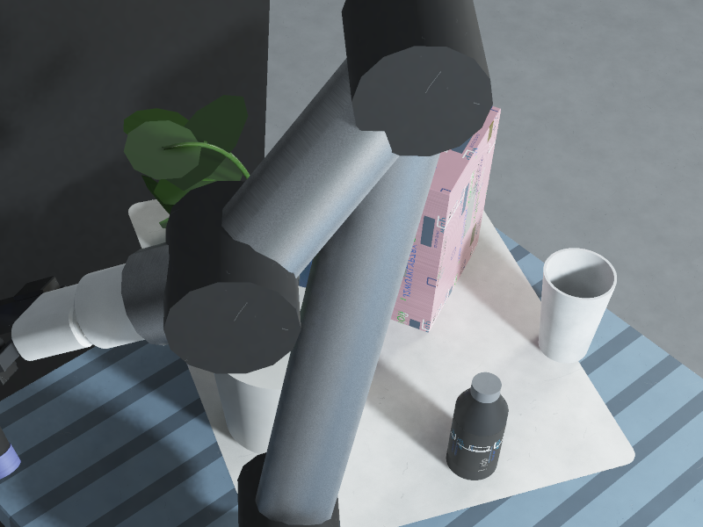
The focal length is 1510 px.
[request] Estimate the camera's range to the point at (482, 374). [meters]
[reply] 1.52m
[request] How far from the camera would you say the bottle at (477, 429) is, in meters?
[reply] 1.52m
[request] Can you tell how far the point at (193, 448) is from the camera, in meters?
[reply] 1.59m
